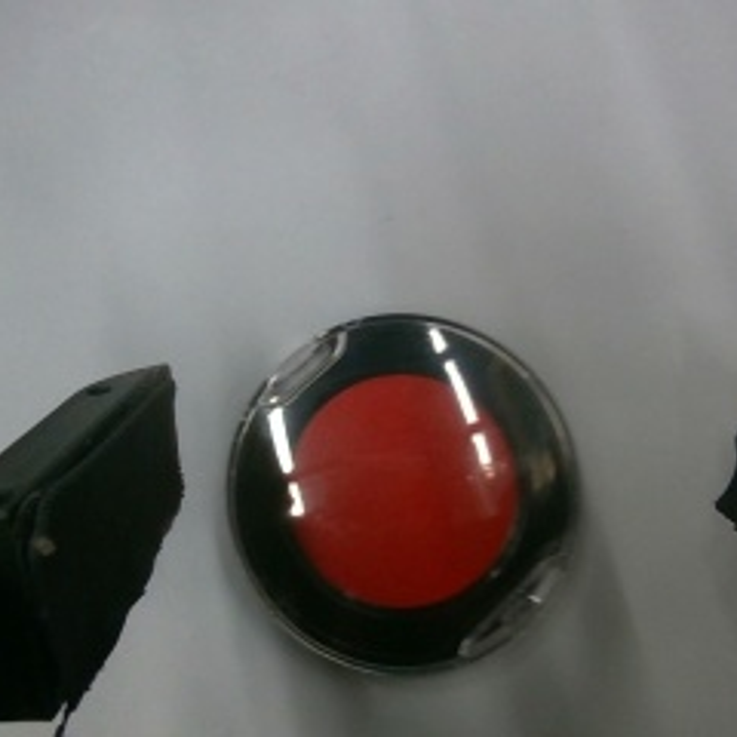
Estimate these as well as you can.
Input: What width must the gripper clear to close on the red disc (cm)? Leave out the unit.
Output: 3.8
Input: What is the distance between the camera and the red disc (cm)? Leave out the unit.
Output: 11.8
